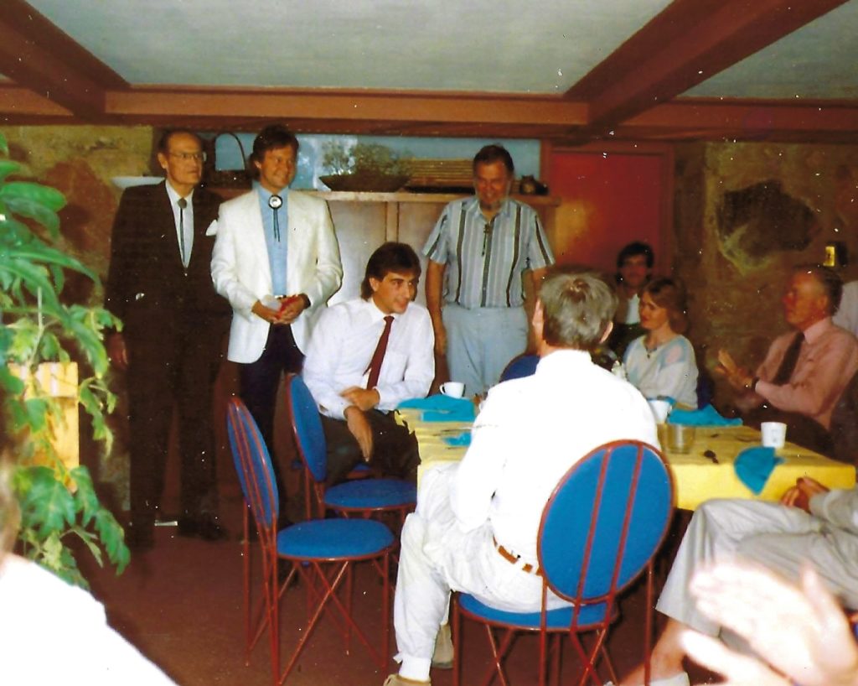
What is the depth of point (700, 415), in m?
2.963
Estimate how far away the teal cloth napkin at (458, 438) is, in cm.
264.5
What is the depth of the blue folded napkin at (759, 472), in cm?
241.0
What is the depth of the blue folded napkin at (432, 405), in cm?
311.7
